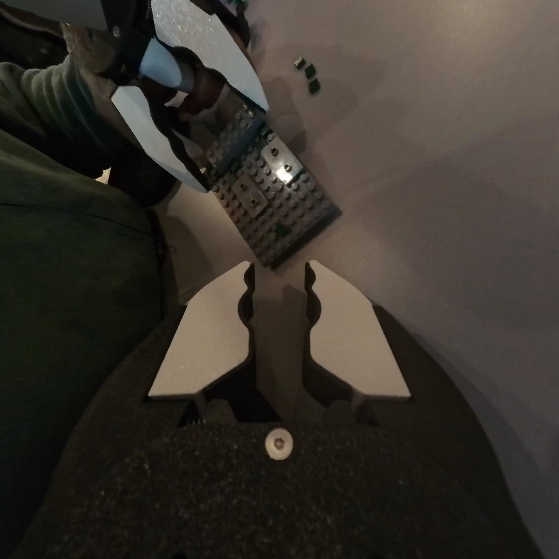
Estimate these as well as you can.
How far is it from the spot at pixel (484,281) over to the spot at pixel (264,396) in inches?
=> 5.4
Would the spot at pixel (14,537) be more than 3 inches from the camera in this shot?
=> Yes.
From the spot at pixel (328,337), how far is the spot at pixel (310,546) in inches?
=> 1.9
